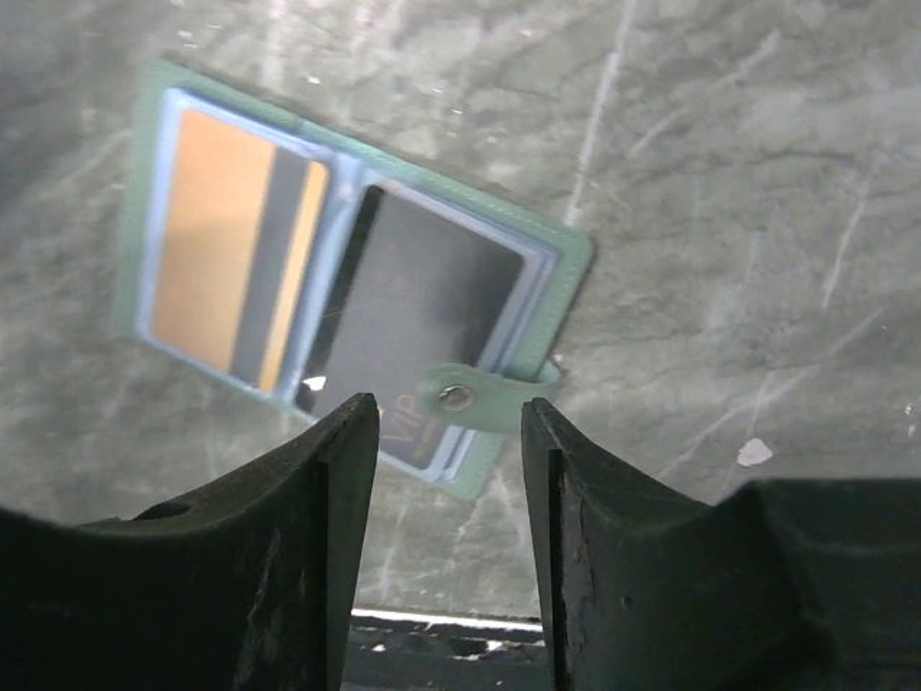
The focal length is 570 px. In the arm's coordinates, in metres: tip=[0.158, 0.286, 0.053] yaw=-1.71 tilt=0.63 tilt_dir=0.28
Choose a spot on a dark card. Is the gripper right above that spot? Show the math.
Dark card: pixel (423, 287)
Where the gripper would land: (499, 351)
Gap right in the image ≈ -0.026 m
Gap up in the image ≈ 0.021 m
Image right, in the arm's axes = (cos(yaw), sin(yaw)) = (cos(-1.71), sin(-1.71)) = (-0.139, -0.990)
Image up, in the arm's axes = (-sin(yaw), cos(yaw)) = (0.990, -0.139)
Move = gap right * image right + gap up * image up = -0.026 * (-0.139, -0.990) + 0.021 * (0.990, -0.139) = (0.024, 0.023) m
Goal = tip + move = (0.158, 0.286) + (0.024, 0.023) = (0.182, 0.309) m
Length of the move = sqrt(0.024^2 + 0.023^2) = 0.033 m
Lined up (within 0.02 m)? 0.033 >= 0.02, so no
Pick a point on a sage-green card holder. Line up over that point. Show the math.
Sage-green card holder: pixel (314, 269)
Where the gripper would land: (499, 351)
Gap right in the image ≈ -0.067 m
Gap up in the image ≈ 0.024 m
Image right, in the arm's axes = (cos(yaw), sin(yaw)) = (cos(-1.71), sin(-1.71)) = (-0.139, -0.990)
Image up, in the arm's axes = (-sin(yaw), cos(yaw)) = (0.990, -0.139)
Move = gap right * image right + gap up * image up = -0.067 * (-0.139, -0.990) + 0.024 * (0.990, -0.139) = (0.033, 0.063) m
Goal = tip + move = (0.158, 0.286) + (0.033, 0.063) = (0.191, 0.349) m
Length of the move = sqrt(0.033^2 + 0.063^2) = 0.071 m
Lined up already (within 0.02 m)? 0.071 >= 0.02, so no
